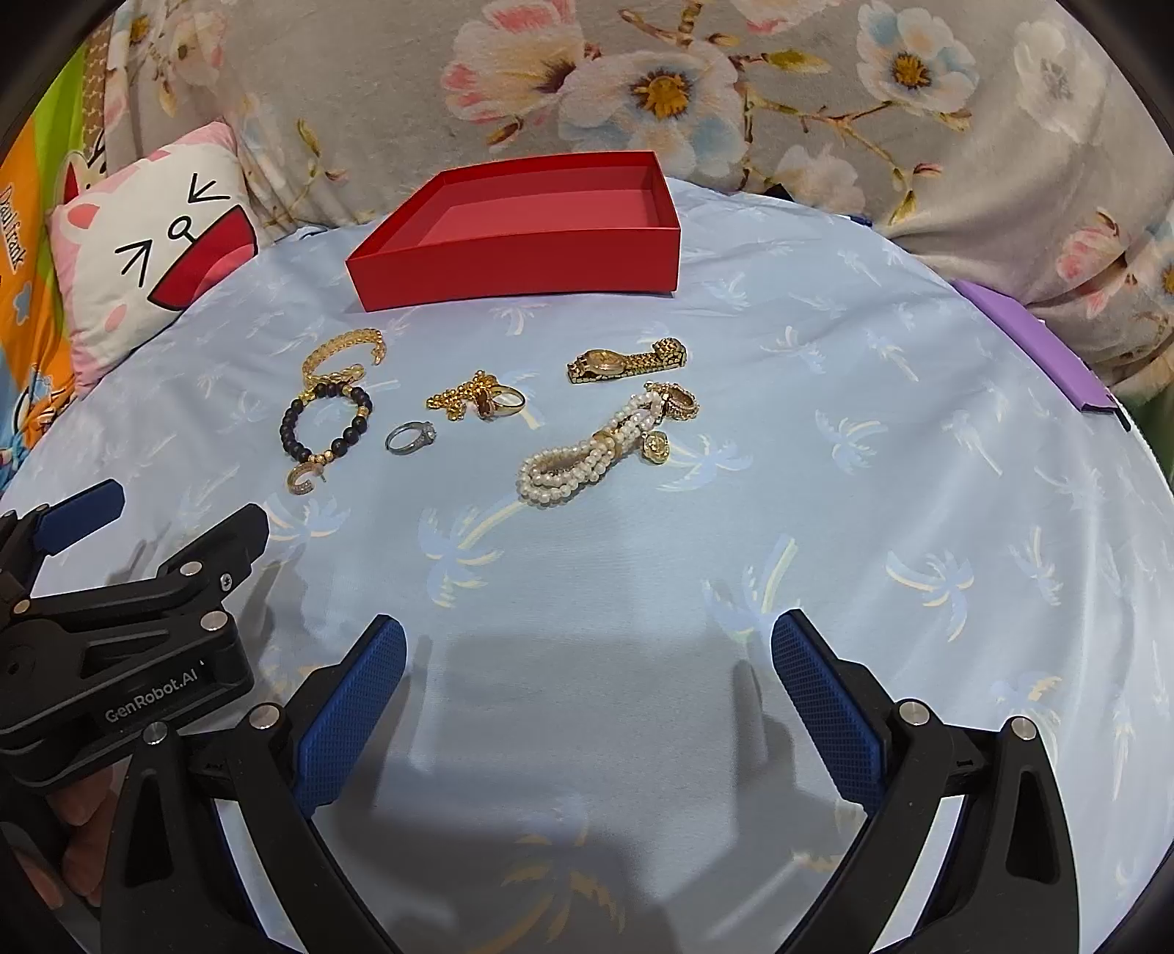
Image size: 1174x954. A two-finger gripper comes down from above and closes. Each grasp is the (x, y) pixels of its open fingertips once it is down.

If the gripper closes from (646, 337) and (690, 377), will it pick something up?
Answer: Yes

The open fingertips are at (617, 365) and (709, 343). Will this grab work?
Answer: No

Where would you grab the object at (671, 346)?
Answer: [[652, 335], [690, 377]]

